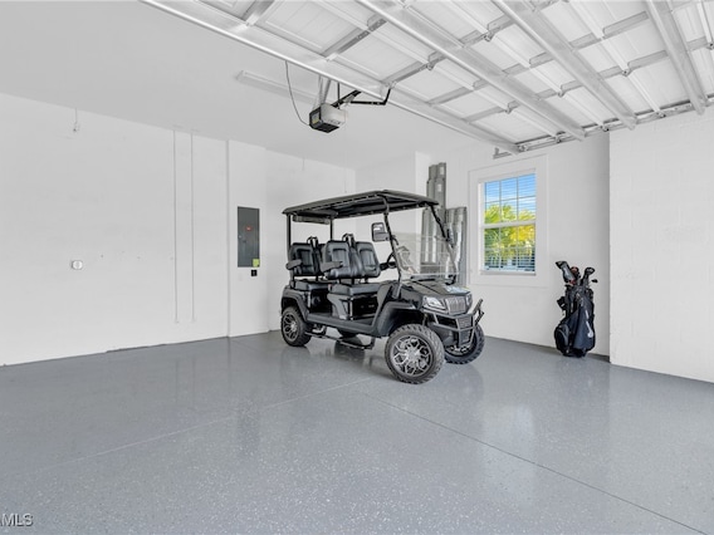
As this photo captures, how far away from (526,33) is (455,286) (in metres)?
2.47

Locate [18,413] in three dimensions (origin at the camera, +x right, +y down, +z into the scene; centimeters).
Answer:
(-267, 115, 283)

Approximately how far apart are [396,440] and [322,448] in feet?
1.65

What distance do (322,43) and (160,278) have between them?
4021mm

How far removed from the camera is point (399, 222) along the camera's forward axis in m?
6.70

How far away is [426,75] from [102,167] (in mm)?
4267

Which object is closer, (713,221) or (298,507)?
(298,507)

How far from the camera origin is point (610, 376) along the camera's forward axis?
394 centimetres

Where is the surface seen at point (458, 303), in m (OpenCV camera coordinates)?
(1.02, 0.36, 3.75)

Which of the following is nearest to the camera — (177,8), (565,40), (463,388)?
(177,8)

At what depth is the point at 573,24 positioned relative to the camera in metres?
2.60

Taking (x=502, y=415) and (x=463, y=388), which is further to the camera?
(x=463, y=388)

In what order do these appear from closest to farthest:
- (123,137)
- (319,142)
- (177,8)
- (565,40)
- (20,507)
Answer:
(20,507)
(177,8)
(565,40)
(123,137)
(319,142)

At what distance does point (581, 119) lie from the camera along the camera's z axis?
169 inches

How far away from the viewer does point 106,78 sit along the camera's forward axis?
378cm

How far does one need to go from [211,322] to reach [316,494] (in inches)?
174

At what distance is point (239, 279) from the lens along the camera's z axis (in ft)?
19.6

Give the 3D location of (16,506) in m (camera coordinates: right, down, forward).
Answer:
(-1.65, 1.16, 1.74)

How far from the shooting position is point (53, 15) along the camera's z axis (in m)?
2.80

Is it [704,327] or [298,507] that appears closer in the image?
[298,507]

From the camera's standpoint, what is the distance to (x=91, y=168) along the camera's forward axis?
4692 millimetres

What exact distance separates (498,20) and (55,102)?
4.95 m

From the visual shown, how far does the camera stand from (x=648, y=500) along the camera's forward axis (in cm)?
187
